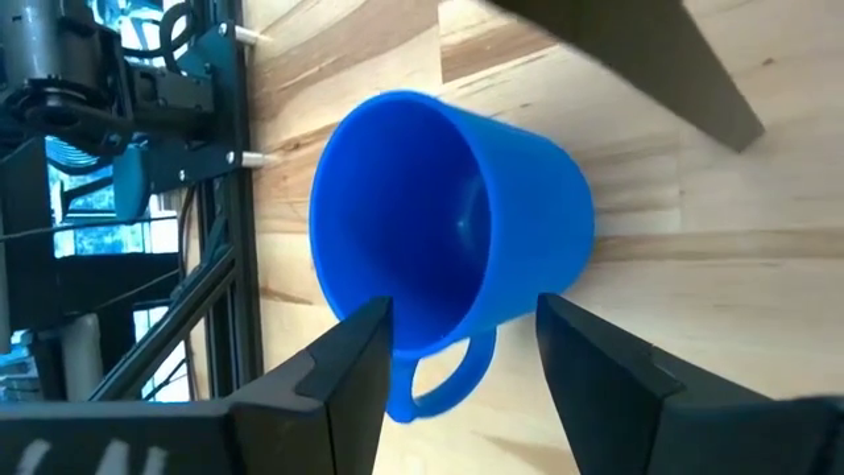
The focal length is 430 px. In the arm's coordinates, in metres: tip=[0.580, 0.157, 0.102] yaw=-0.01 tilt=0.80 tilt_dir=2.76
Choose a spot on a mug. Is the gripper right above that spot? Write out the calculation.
Mug: at (452, 217)
Where the gripper would land: (622, 265)
Error right in the picture ≈ -0.073 m
Error up in the picture ≈ 0.019 m
Picture right, in the arm's axes = (cos(yaw), sin(yaw)) = (cos(-0.01), sin(-0.01)) = (1.000, -0.010)
Picture up, in the arm's axes = (-sin(yaw), cos(yaw)) = (0.010, 1.000)
Move = error right * picture right + error up * picture up = -0.073 * (1.000, -0.010) + 0.019 * (0.010, 1.000) = (-0.073, 0.020) m
Target = tip + move = (0.580, 0.157) + (-0.073, 0.020) = (0.507, 0.177) m
Distance to move = sqrt((-0.073)^2 + 0.020^2) = 0.076 m
Lined up (within 0.02 m)? 0.076 >= 0.02, so no
